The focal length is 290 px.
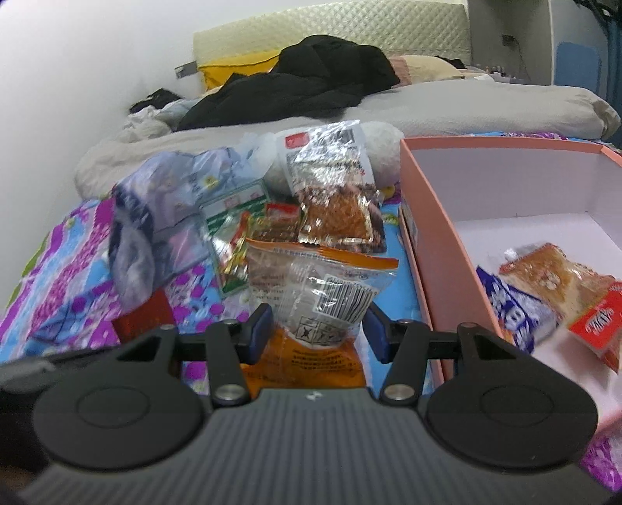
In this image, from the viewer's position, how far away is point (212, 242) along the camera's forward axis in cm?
36.0

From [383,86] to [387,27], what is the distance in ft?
3.531

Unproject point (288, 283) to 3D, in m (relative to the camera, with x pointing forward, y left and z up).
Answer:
(0.135, 0.013, -0.020)

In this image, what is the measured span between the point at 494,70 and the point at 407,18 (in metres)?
0.728

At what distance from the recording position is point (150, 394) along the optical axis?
0.050 m

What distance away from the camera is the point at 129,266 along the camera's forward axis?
262mm

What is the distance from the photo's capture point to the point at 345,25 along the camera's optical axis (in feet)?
4.592

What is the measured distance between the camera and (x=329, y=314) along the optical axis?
123 millimetres

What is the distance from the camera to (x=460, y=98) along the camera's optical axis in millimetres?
608

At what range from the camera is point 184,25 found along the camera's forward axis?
4.635 ft

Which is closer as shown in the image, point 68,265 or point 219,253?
point 219,253

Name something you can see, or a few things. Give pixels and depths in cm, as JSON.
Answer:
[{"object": "blue-white packet", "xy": [512, 306], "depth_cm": 16.8}, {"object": "orange packet", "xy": [556, 276], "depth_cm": 21.6}]

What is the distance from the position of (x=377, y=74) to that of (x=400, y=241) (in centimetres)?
64.3

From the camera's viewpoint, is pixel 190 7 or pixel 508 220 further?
pixel 190 7

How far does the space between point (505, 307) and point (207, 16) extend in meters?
2.150

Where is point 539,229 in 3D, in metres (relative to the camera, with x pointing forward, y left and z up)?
(0.300, -0.299, 0.016)

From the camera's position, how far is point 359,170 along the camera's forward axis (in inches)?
14.13

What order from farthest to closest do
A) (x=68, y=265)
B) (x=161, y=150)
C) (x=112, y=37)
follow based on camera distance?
(x=112, y=37), (x=161, y=150), (x=68, y=265)
